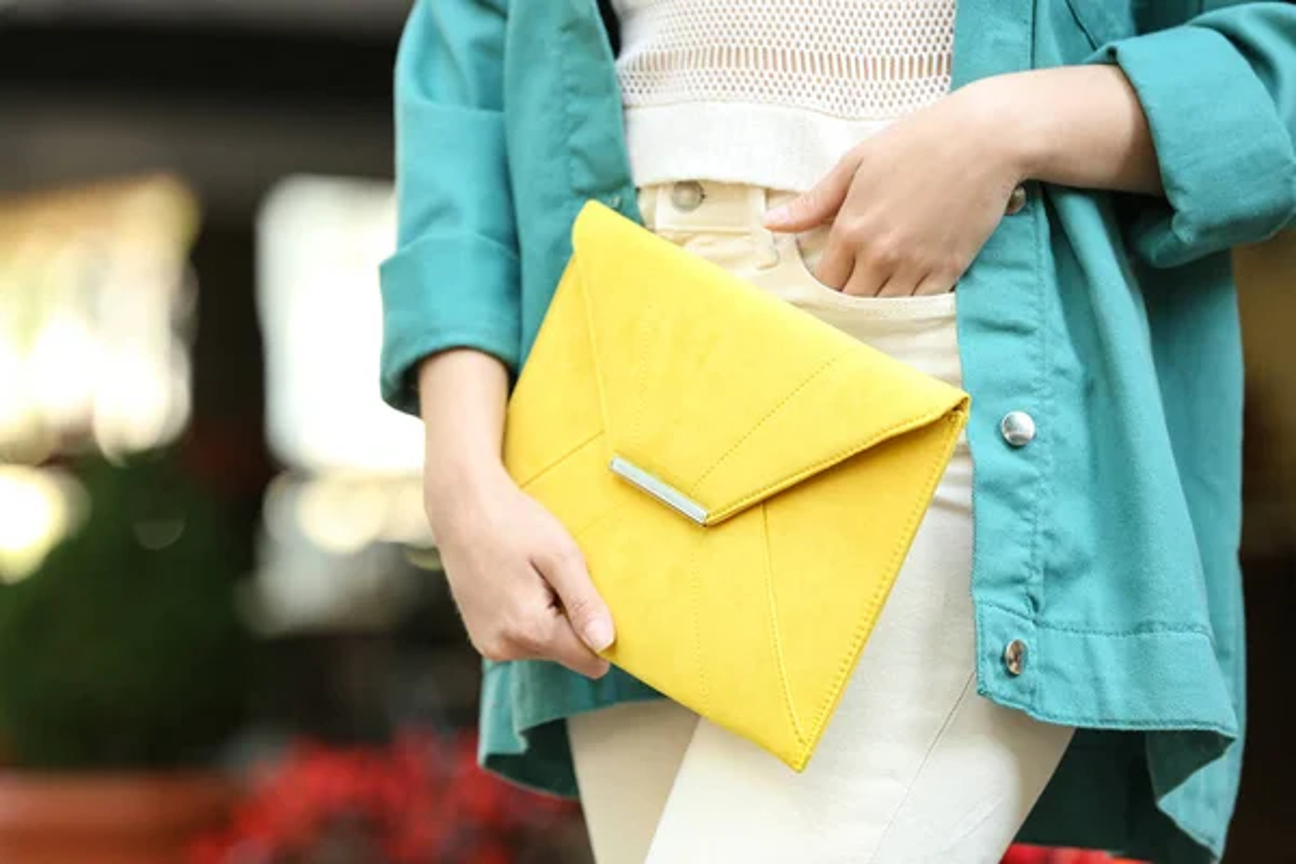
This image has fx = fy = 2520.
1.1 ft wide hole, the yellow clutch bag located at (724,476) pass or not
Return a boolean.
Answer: True
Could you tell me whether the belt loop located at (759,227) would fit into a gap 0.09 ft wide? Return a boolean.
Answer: True
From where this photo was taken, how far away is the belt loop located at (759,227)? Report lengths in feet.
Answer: About 5.2 ft from the camera.
